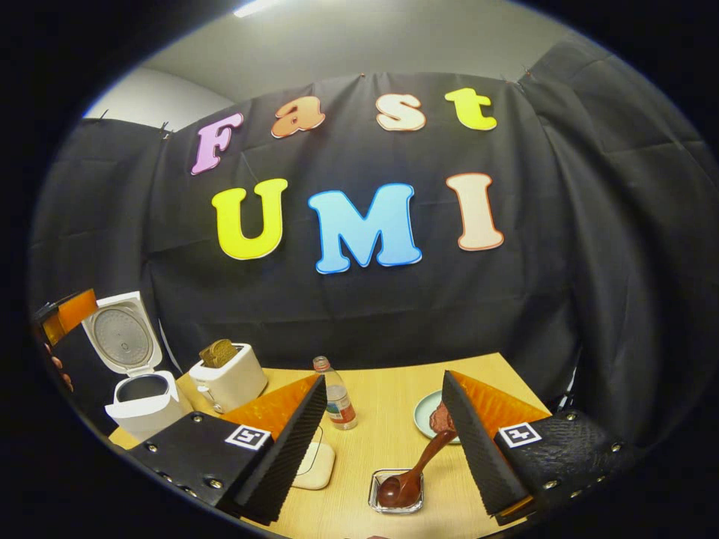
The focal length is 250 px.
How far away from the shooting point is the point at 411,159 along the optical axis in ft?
2.517

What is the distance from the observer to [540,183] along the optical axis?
2.185 ft

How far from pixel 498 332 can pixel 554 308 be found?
242 mm

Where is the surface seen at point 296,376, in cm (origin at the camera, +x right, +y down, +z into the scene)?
(-21.7, 39.5, 70.9)

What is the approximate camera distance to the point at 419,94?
0.772 meters

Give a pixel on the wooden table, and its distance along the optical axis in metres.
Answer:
(382, 374), 0.663 metres

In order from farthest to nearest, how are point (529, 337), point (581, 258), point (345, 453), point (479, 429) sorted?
point (529, 337)
point (581, 258)
point (345, 453)
point (479, 429)

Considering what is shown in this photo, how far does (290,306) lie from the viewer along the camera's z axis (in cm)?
82.3

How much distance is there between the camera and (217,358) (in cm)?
50.0

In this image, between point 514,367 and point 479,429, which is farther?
point 514,367

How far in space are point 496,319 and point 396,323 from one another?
0.347m

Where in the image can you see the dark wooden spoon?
(418,469)

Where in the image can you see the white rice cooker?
[140,408]

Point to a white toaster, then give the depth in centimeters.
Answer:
[230,380], 48.1 centimeters

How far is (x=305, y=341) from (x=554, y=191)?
114.6 cm

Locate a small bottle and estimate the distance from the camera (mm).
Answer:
[337, 399], 414 mm

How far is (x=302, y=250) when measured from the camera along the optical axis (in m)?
0.810

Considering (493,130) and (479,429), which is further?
(493,130)

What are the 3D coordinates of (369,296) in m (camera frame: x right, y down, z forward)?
(0.033, 0.102, 0.792)

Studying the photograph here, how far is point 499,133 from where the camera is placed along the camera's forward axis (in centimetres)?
70.3

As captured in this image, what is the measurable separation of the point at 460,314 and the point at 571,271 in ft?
1.551

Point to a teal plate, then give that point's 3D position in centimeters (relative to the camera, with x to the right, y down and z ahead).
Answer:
(425, 416), at (13.6, 36.8, 42.4)

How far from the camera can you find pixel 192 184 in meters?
0.801
